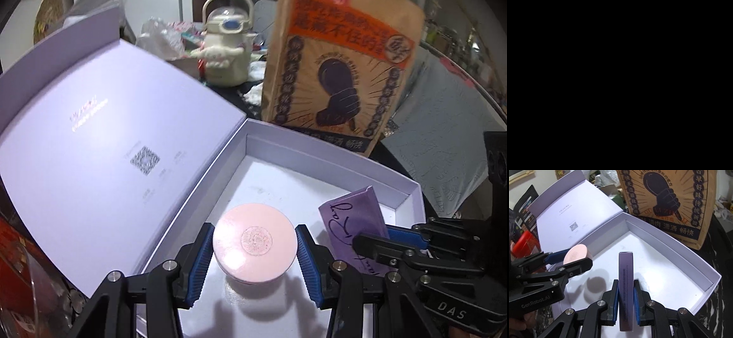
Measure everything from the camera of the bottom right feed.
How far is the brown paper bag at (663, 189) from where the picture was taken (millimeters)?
About 126 millimeters.
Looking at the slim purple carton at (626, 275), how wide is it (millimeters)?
About 14 millimeters.
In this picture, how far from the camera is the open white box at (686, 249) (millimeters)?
About 120 millimeters.
